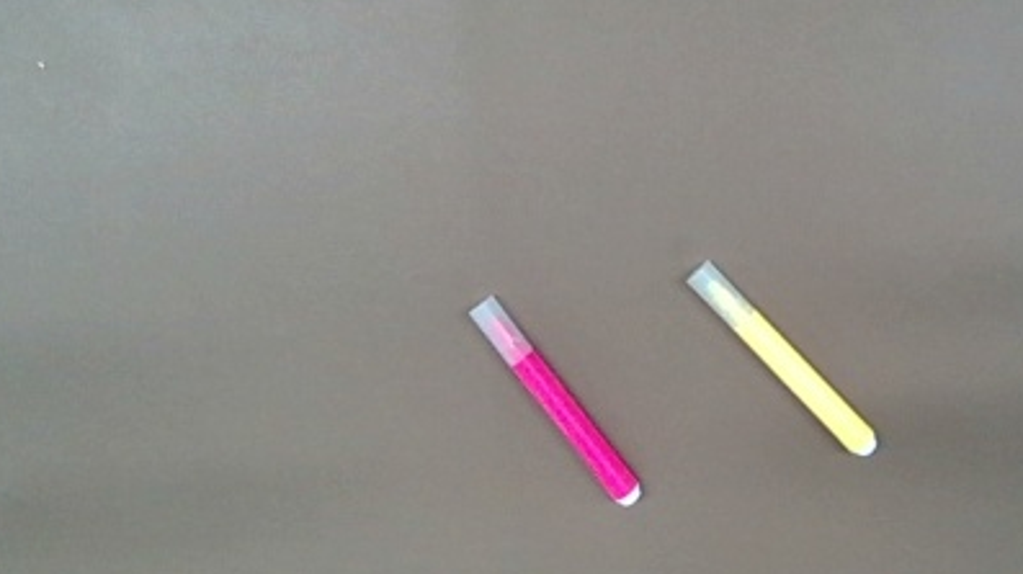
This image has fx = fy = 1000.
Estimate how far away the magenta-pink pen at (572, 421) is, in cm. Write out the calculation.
Actual size ≈ 13.0 cm
Edges: (482, 304), (633, 500)
Size in the image = √((633 − 482)² + (500 − 304)²) = 247 px
Depth = focal length × actual size / size in the image = 1000 × 13.0 / 247 = 52.6 cm
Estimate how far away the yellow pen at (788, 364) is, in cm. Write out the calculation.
Actual size ≈ 13.4 cm
Edges: (696, 269), (871, 451)
Size in the image = √((871 − 696)² + (451 − 269)²) = 252 px
Depth = focal length × actual size / size in the image = 1000 × 13.4 / 252 = 53.2 cm
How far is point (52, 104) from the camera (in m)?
0.506
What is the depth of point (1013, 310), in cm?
51.3
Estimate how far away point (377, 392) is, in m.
0.529
